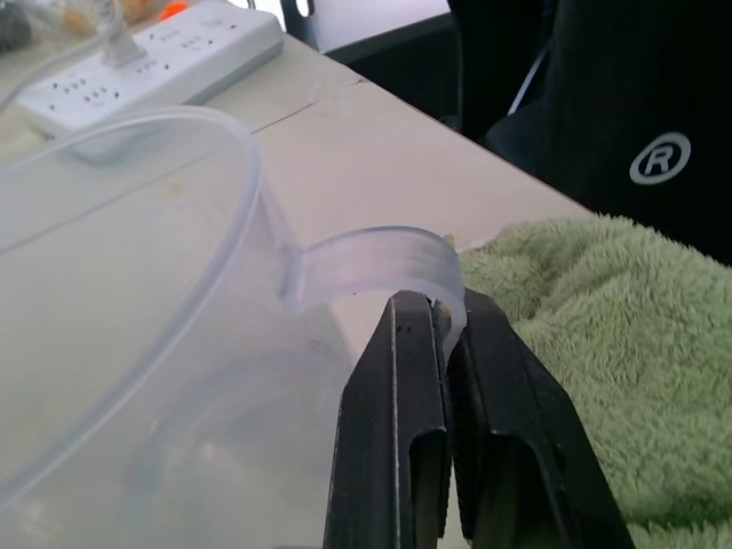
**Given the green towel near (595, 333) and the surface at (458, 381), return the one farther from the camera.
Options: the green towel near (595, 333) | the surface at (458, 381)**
the green towel near (595, 333)

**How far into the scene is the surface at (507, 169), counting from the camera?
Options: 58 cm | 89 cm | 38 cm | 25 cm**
25 cm

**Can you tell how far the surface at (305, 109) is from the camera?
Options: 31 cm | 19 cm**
31 cm

